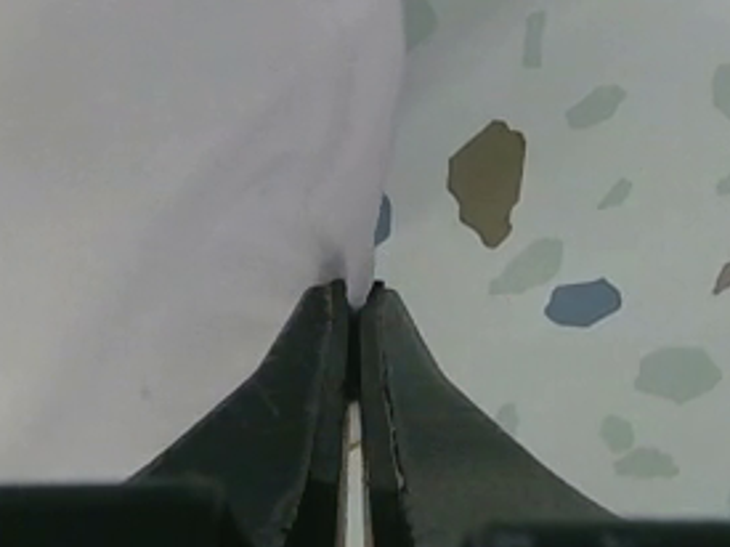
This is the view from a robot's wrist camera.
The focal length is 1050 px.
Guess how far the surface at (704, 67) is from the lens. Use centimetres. 19.2 cm
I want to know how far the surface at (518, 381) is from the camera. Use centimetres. 22.7 cm
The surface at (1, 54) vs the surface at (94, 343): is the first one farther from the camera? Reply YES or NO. NO
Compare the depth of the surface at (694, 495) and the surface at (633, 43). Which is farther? The surface at (694, 495)
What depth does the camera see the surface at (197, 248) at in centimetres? 19.9 cm
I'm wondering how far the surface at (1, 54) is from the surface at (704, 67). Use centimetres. 12.6 cm
